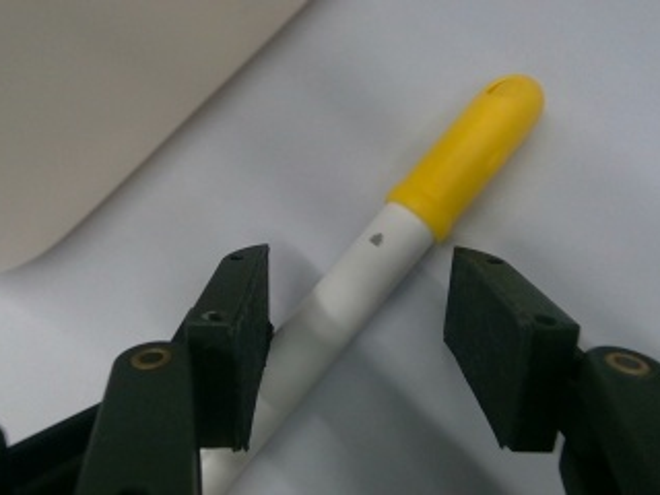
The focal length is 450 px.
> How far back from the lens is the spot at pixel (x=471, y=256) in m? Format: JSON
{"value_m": 0.087}
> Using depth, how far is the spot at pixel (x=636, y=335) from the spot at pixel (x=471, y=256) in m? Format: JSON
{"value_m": 0.052}
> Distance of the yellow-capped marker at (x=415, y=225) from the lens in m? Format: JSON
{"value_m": 0.107}
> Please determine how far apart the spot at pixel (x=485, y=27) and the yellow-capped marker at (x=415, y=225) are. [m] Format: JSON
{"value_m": 0.070}
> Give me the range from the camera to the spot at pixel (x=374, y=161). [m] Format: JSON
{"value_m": 0.125}
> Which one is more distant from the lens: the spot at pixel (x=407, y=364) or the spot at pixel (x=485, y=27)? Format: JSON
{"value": "spot at pixel (x=485, y=27)"}
